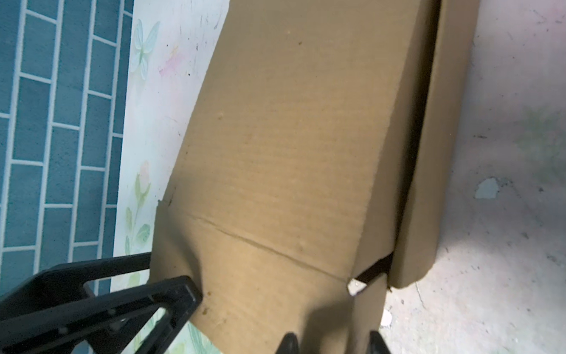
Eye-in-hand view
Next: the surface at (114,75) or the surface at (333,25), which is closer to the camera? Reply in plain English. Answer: The nearer one is the surface at (333,25).
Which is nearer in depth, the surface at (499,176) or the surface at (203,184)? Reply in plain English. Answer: The surface at (499,176) is closest.
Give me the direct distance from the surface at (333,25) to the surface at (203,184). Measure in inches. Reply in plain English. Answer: I'd say 4.1 inches.
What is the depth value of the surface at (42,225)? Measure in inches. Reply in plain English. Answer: Close to 21.3 inches.
